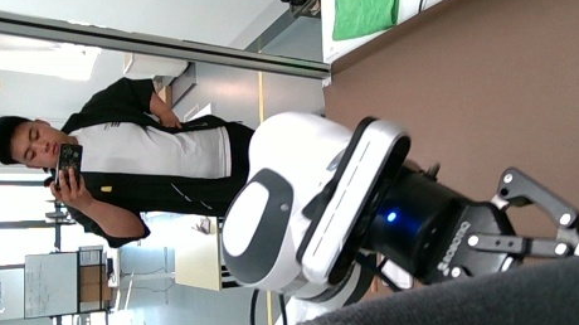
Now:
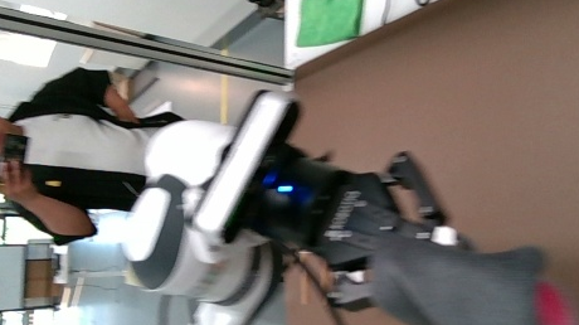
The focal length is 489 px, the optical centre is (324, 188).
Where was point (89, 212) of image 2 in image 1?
[141, 214]
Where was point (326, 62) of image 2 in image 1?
[364, 53]
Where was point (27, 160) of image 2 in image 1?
[81, 168]
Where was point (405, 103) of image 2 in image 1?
[446, 89]
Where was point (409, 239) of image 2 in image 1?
moved
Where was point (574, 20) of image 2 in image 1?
out of view
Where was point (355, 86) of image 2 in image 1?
[394, 75]
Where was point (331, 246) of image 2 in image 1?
moved
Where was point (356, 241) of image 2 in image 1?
moved
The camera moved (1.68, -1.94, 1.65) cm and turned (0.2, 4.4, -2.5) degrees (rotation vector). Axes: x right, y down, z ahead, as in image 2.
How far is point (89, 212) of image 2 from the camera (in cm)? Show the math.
Same point in image 1: (141, 214)
Lens distortion: small
Without the rotation = (141, 214) rotated by (-0.2, -4.4, 2.5) degrees = (96, 207)
Shift in x = 96 - 89 = 7 px, too small to triangulate
Estimated depth: about 191.4 cm
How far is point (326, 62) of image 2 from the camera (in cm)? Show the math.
Same point in image 1: (364, 53)
Lens distortion: small
Without the rotation = (364, 53) rotated by (-0.2, -4.4, 2.5) degrees = (332, 56)
Shift in x = 332 - 326 = 6 px, too small to triangulate
Estimated depth: about 132.7 cm
